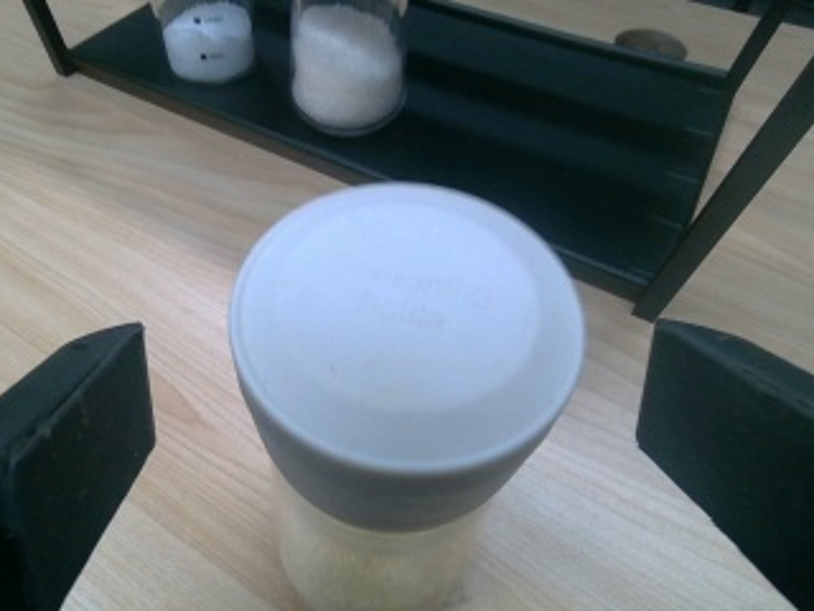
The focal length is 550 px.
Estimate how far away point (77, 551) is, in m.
0.070
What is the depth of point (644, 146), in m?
0.297
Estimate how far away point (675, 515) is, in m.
0.190
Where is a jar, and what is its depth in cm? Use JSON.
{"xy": [408, 334], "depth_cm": 8.1}
